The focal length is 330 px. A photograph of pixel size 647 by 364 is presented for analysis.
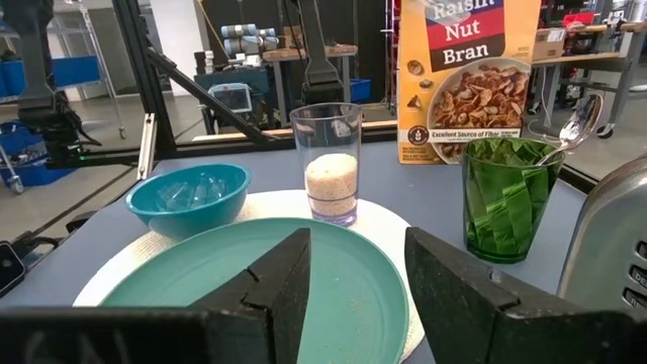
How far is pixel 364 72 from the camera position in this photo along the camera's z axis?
3950mm

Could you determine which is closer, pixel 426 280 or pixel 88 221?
pixel 426 280

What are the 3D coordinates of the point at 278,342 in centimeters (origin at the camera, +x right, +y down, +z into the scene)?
(-0.9, 3.1, 6.4)

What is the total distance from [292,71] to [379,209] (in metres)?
2.598

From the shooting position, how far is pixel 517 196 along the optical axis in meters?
0.295

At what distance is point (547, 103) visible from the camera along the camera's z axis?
3286 mm

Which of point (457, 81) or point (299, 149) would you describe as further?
point (457, 81)

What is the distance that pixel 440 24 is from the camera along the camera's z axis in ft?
1.633

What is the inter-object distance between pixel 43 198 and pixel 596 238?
3.623 metres

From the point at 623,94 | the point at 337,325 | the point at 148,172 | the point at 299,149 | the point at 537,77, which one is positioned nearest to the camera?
the point at 337,325

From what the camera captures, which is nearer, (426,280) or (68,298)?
(426,280)

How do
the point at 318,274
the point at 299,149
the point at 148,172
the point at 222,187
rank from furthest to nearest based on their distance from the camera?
the point at 148,172 → the point at 222,187 → the point at 299,149 → the point at 318,274

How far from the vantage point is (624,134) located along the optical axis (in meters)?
2.920

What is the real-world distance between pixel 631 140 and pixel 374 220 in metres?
3.566

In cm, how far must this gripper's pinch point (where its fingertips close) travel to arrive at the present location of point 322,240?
24.9

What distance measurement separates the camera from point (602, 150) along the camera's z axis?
2.679 meters

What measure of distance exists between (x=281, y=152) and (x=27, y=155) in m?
3.693

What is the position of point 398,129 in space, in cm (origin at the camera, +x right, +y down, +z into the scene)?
(13.2, -9.6, 57.7)

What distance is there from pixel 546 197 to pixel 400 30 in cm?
34.0

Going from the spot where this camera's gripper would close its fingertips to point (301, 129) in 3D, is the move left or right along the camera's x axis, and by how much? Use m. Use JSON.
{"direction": "left", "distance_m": 0.036}

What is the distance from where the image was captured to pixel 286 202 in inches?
19.15

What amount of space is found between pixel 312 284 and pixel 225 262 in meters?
0.105

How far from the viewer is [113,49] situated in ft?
14.070

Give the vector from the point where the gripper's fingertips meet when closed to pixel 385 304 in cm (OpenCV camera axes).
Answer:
(3.9, 7.9, 15.3)

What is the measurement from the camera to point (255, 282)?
6.6cm

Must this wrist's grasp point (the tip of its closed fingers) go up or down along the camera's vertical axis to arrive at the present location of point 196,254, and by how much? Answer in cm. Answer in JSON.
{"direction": "down", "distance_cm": 5.6}

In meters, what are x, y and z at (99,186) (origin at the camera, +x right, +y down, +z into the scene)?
(-2.017, 0.022, 2.896)
